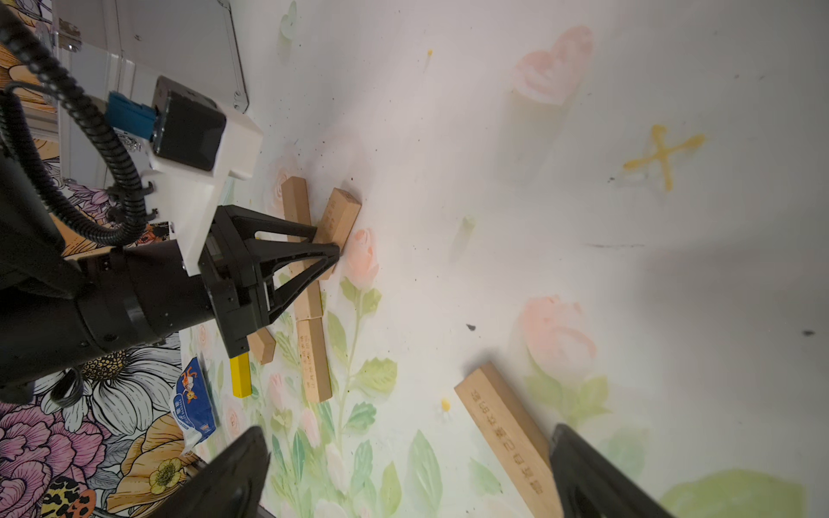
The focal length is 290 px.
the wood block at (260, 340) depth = 35.8 centimeters
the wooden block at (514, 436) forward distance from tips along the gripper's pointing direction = 4.2 centimeters
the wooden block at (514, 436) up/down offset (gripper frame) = Down: 5.9 centimeters
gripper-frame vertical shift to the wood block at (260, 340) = Down: 14.4 centimeters
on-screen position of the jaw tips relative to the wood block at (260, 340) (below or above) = Below
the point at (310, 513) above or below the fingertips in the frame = Below
